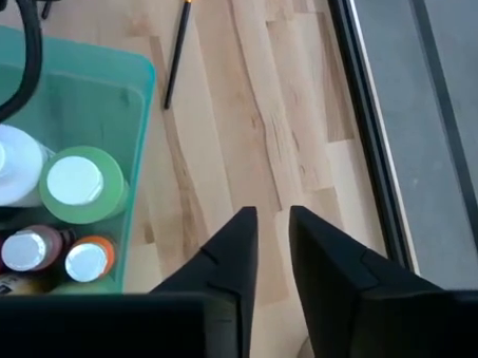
[request] If this photo were cut into a left photo and a right photo, which one, right or left, would the bin at (87, 110) mostly fit into?
[reply] left
[request] Sideways bump of the white cap at (75, 182) with the gripper: trailing edge is right or left, camera view?
[reply] right
